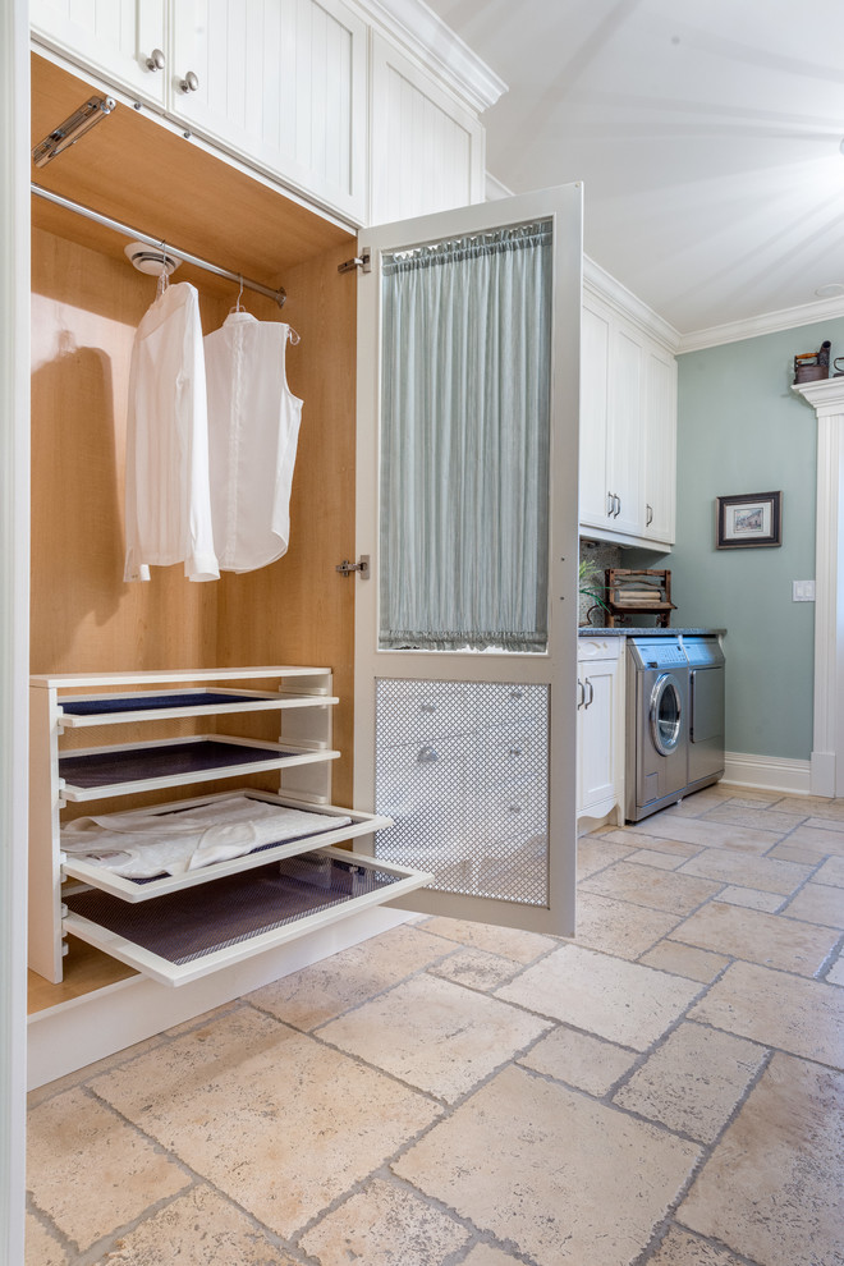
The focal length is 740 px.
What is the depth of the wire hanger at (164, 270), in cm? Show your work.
Opposite edges: (163, 248), (160, 296)
Actual size ≈ 13.3 cm
Size in pixels = √((163 - 160)² + (296 - 248)²) = 48 px
Distance = focal length × actual size / size in pixels = 740 × 13.3 / 48 = 205.0 cm
